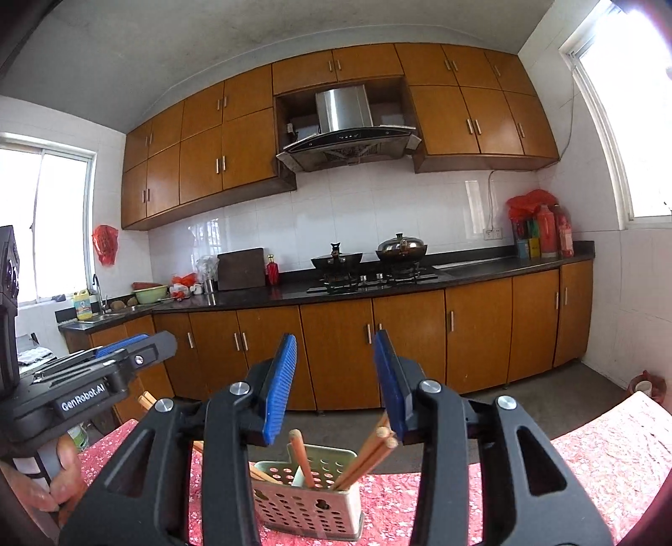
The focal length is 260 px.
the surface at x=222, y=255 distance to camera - 1.9 metres
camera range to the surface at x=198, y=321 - 1.4 metres
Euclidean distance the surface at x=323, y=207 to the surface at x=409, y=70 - 1.2 metres
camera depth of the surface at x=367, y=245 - 1.8 metres
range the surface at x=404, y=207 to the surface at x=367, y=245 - 0.4 metres
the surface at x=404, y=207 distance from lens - 1.7 metres
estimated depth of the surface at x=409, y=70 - 1.3 metres
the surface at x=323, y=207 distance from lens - 1.8 metres
